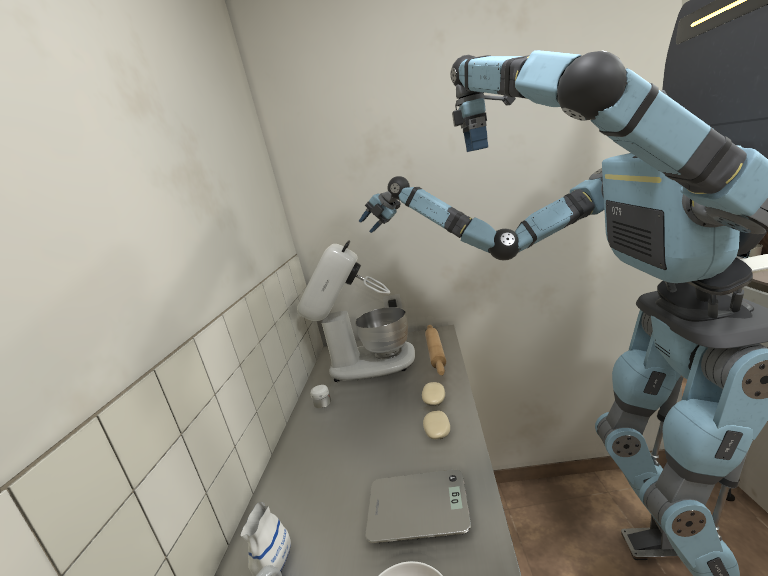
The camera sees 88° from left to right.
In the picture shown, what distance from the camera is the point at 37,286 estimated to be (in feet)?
1.897

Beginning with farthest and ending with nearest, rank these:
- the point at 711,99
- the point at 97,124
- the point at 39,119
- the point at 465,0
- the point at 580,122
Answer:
the point at 580,122 > the point at 465,0 > the point at 711,99 > the point at 97,124 > the point at 39,119

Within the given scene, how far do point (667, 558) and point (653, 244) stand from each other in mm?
1341

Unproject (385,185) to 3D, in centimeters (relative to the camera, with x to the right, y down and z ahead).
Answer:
(0.6, -42.3, 163.5)

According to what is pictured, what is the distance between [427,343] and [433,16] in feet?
3.994

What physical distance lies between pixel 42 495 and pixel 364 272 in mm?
1326

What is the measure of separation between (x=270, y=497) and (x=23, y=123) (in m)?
0.922

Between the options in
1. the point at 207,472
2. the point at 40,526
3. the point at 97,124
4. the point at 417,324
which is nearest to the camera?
the point at 40,526

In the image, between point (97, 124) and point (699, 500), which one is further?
point (699, 500)

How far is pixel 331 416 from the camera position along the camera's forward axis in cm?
130.2

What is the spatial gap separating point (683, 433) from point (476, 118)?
0.986m

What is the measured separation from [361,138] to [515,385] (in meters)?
1.306

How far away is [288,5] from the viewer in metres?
1.465

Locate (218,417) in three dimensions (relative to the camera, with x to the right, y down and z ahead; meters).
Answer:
(-0.394, 0.308, 0.944)

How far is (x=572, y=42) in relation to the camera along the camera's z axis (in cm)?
144.2

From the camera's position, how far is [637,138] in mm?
664

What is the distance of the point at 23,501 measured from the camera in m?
0.502

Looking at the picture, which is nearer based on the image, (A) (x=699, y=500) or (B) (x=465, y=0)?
(A) (x=699, y=500)

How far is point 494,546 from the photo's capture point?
762mm

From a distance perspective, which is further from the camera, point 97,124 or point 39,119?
point 97,124

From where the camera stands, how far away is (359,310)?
5.932ft

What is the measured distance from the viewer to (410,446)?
42.61 inches

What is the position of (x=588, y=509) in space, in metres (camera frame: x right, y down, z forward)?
(0.924, 1.001, 1.792)
